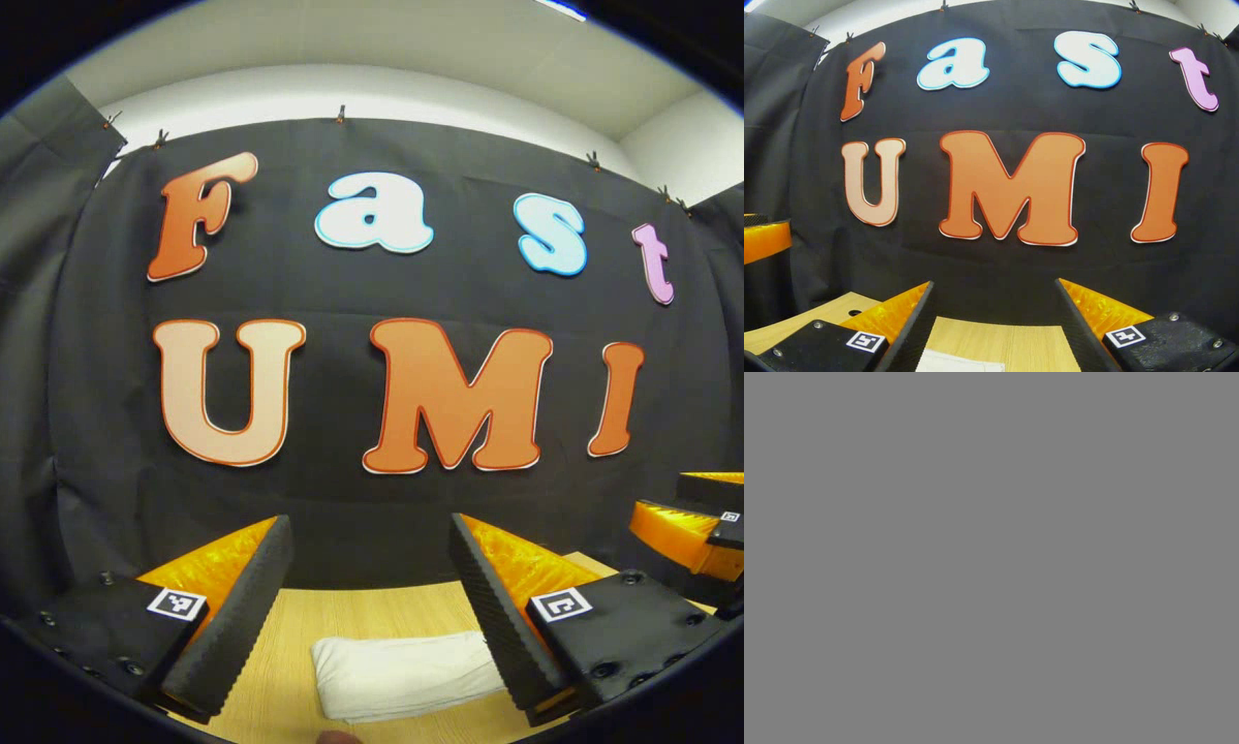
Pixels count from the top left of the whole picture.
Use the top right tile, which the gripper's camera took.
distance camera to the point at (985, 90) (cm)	56.0
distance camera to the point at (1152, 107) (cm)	46.7
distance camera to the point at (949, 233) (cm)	58.5
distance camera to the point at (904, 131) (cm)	60.6
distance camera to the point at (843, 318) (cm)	53.1
